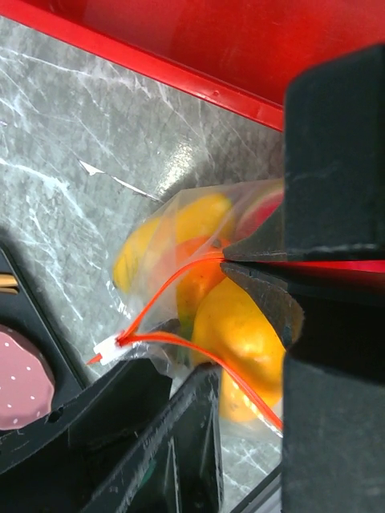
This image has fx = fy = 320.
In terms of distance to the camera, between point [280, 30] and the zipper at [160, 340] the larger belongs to point [280, 30].
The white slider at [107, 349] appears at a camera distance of 14.4 centimetres.
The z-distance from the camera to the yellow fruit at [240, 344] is 14.4 centimetres.
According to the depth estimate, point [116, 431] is 17.5 centimetres from the camera.
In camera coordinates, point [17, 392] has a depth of 46.6 centimetres.
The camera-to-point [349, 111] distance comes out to 3.0 centimetres.
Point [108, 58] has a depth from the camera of 22.1 centimetres.
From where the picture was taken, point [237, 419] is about 16.4 centimetres away.
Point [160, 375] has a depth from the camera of 17.7 centimetres.
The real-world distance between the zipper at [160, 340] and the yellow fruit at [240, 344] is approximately 3.9 centimetres.
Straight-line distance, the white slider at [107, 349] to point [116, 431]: 6.4 centimetres.
